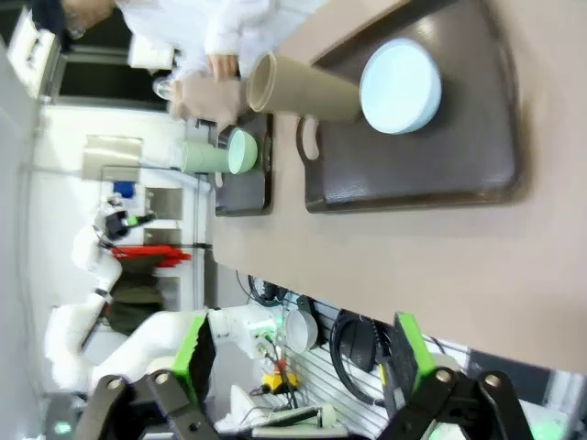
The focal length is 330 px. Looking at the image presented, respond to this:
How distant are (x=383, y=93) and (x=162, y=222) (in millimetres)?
4323

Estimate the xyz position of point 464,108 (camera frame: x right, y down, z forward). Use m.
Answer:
(0.197, -0.137, 0.335)

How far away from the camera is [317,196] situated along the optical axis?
590mm

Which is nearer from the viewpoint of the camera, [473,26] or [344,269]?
[473,26]

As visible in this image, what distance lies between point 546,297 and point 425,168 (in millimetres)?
214

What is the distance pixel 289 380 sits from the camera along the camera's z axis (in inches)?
36.80

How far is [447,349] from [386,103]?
0.410 m

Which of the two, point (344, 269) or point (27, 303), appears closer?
point (344, 269)

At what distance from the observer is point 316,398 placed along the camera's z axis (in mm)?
858

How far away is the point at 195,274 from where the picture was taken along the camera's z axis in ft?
14.672

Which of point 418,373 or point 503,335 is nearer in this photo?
point 418,373

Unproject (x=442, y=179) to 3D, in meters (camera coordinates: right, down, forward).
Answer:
(0.177, -0.057, 0.369)

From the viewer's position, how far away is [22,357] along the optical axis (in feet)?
9.473

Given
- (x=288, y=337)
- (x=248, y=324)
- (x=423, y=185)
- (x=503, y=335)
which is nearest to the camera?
(x=503, y=335)

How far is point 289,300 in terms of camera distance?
981 mm

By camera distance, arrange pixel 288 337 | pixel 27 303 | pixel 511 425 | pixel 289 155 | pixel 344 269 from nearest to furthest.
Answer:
1. pixel 511 425
2. pixel 344 269
3. pixel 289 155
4. pixel 288 337
5. pixel 27 303

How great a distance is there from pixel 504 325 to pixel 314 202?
0.382 m

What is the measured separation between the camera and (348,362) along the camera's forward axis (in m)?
0.735

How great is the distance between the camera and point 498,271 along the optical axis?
12.05 inches

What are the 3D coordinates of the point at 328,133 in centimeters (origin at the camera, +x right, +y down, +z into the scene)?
(6.1, -16.5, 56.9)

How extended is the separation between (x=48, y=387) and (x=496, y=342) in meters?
5.298

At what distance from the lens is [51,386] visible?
3433 mm

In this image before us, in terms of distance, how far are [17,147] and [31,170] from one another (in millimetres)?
544
